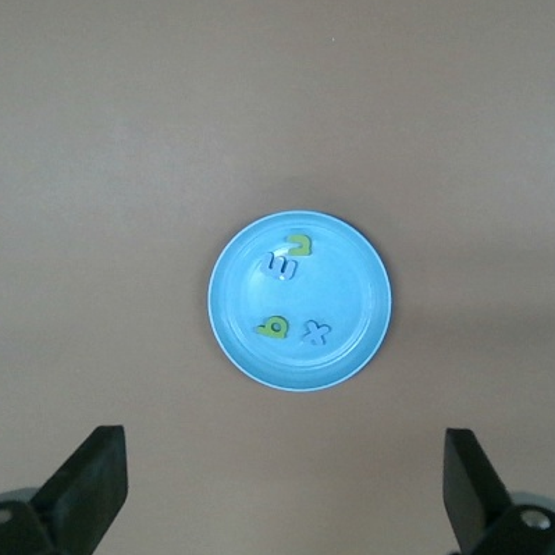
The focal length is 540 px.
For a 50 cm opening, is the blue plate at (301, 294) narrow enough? yes
